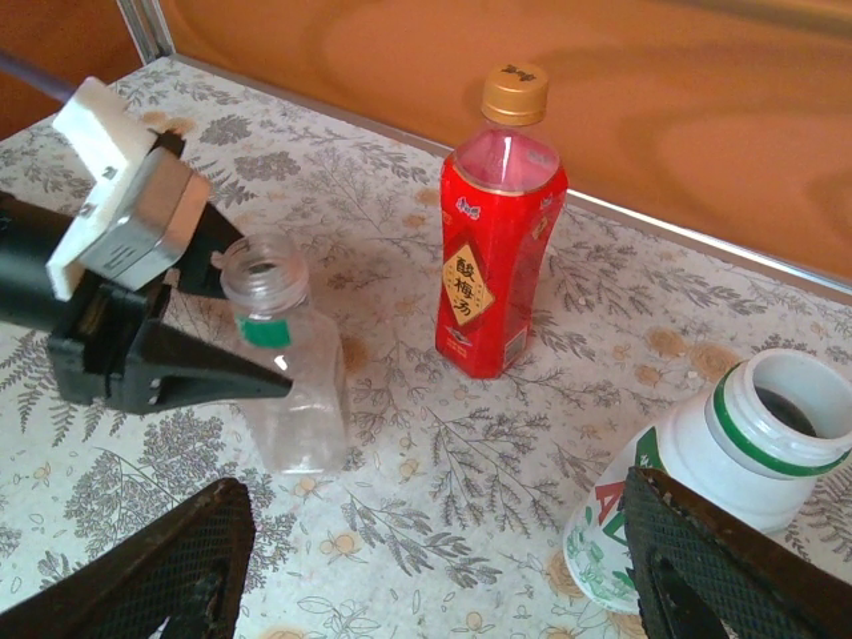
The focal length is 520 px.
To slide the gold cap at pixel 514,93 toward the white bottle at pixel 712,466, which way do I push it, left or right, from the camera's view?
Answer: right
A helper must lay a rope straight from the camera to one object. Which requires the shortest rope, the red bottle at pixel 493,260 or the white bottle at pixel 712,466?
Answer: the white bottle
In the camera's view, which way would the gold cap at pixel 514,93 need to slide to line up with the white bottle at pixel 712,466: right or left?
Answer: right
